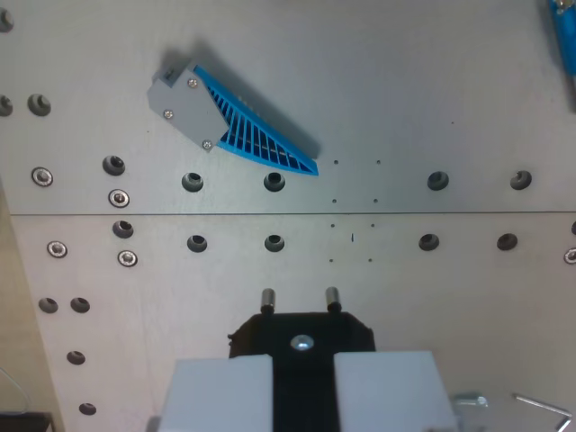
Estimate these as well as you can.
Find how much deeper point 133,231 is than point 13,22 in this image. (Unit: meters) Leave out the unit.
0.083
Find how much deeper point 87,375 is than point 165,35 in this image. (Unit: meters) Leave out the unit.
0.157
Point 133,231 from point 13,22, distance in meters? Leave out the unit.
0.190
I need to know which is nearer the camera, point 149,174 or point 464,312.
point 149,174
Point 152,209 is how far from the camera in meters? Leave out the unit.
0.481
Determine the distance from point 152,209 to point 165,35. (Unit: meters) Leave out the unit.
0.148
